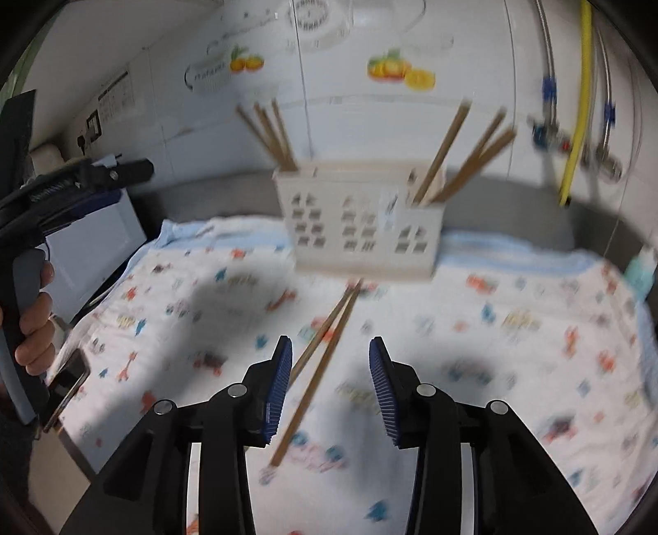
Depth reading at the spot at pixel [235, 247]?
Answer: Maybe 42.7 cm.
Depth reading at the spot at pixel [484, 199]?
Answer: Maybe 33.1 cm.
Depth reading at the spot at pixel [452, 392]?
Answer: Maybe 19.8 cm.
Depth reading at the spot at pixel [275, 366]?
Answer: Maybe 9.1 cm.
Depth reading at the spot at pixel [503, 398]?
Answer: Maybe 18.0 cm.
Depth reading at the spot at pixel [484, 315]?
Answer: Maybe 25.9 cm.
